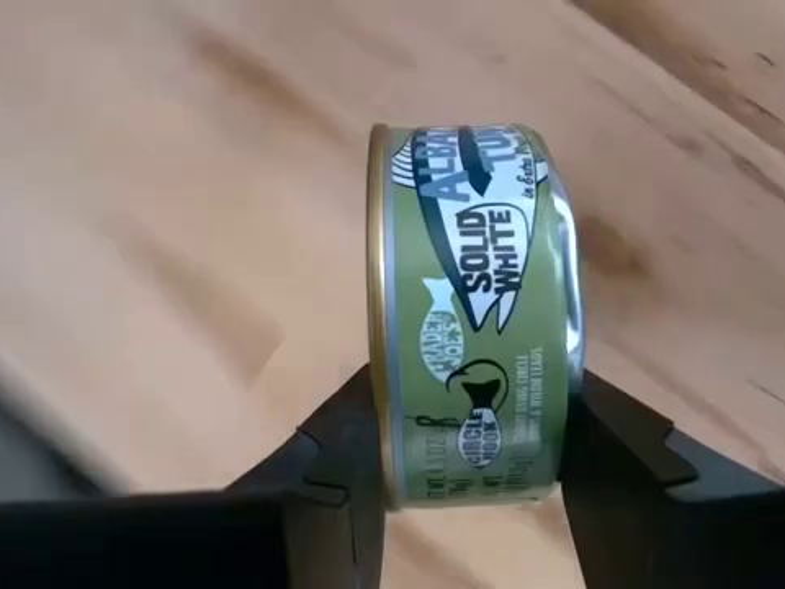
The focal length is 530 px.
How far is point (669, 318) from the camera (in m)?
0.21
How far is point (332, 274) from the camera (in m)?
0.24
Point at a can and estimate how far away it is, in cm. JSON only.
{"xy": [476, 321], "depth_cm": 8.4}
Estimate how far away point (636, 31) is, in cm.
19.7
